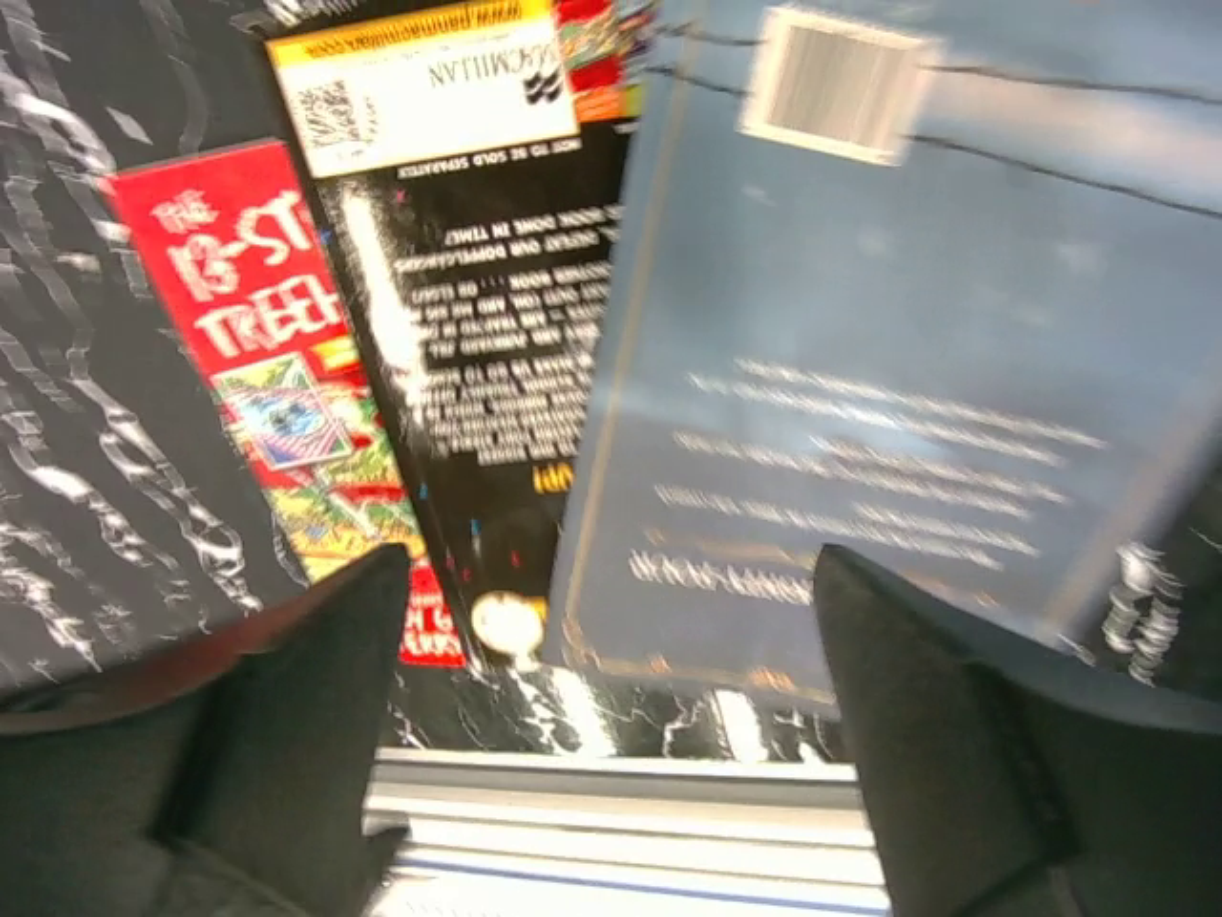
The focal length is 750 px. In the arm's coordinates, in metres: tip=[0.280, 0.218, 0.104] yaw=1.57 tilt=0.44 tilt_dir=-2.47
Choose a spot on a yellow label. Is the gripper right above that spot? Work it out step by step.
Yellow label: pixel (411, 86)
Where the gripper would land: (667, 444)
Gap right in the image ~ -0.062 m
Gap up in the image ~ 0.081 m
Image right, in the arm's axes = (cos(yaw), sin(yaw)) = (cos(1.57), sin(1.57)) = (0.001, 1.000)
Image up, in the arm's axes = (-sin(yaw), cos(yaw)) = (-1.000, 0.001)
Move = gap right * image right + gap up * image up = -0.062 * (0.001, 1.000) + 0.081 * (-1.000, 0.001) = (-0.081, -0.062) m
Goal = tip + move = (0.280, 0.218) + (-0.081, -0.062) = (0.199, 0.156) m
Distance to move = sqrt((-0.081)**2 + (-0.062)**2) = 0.102 m
Lined up (within 0.02 m)? 0.102 >= 0.02, so no
